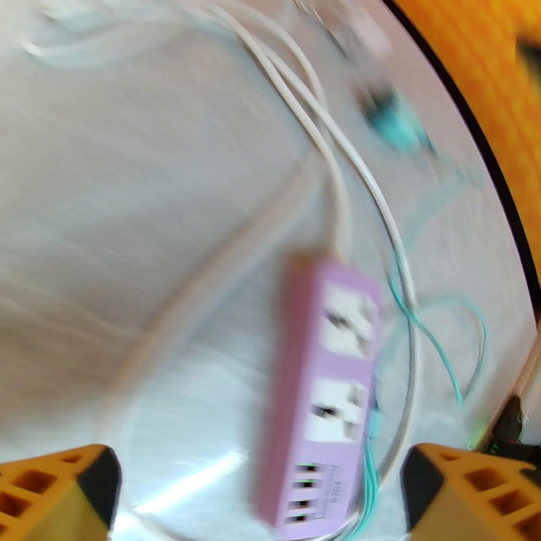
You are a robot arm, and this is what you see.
Operator: What is the vertical displacement of the power strip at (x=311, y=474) from the gripper axis in the gripper's own frame in inches? Tell me briefly.
Robot: A correction of 3.2 inches down.
Operator: Let me know the depth of the power strip. Use inches. Answer in a sentence.
Robot: The power strip sits about 6.6 inches away.
Operator: left/right distance from the fingertips to the power strip
Use inches. Answer in a sentence.
Robot: That's 1.5 inches right.
